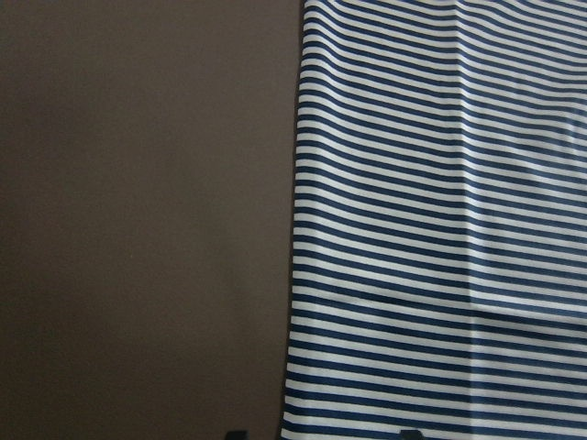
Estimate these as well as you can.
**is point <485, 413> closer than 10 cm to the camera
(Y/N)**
N

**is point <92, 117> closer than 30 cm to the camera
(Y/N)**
Y

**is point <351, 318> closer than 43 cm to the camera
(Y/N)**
Y

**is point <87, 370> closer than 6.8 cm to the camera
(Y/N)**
N

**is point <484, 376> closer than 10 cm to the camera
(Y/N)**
N

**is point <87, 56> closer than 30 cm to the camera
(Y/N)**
Y

